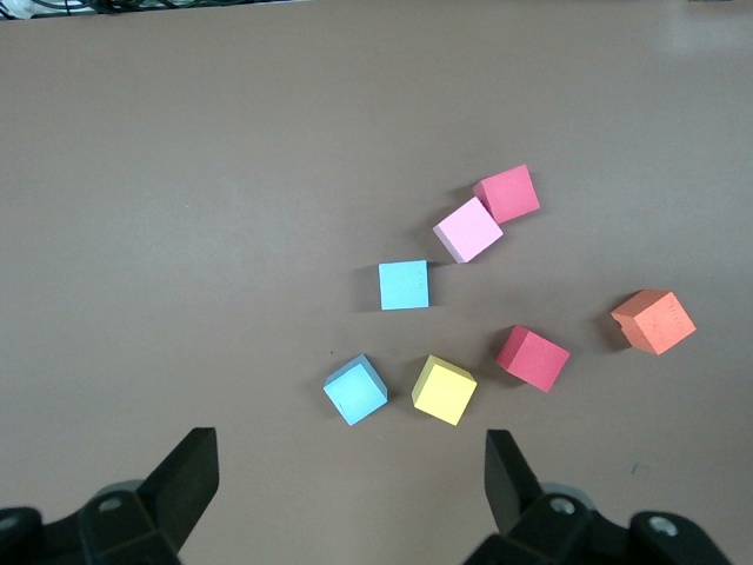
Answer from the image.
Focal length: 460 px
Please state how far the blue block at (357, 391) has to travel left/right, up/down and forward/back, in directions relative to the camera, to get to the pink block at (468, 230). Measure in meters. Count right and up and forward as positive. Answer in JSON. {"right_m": 0.141, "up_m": 0.206, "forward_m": -0.014}
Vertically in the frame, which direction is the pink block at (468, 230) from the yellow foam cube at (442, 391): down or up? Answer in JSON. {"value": "up"}
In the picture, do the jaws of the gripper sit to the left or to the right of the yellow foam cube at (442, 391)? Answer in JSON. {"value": "left"}
